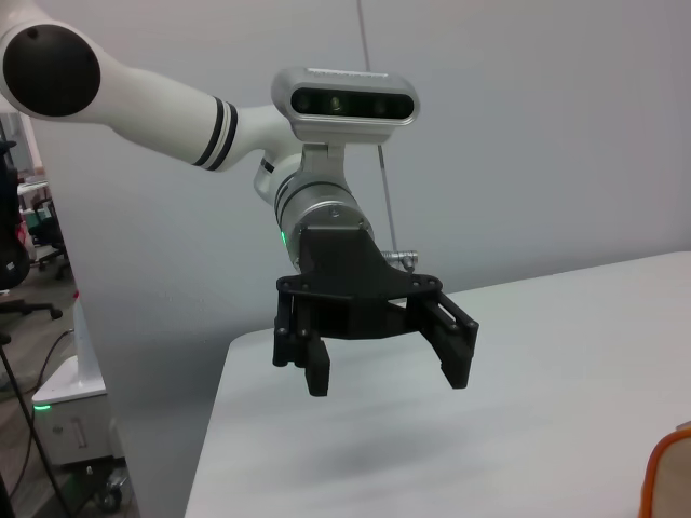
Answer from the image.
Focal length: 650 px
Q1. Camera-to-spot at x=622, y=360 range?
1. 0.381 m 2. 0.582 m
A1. 2.

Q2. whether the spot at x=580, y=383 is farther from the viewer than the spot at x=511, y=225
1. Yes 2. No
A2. 2.

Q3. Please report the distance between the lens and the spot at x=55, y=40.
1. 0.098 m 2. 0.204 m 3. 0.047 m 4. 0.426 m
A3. 4.

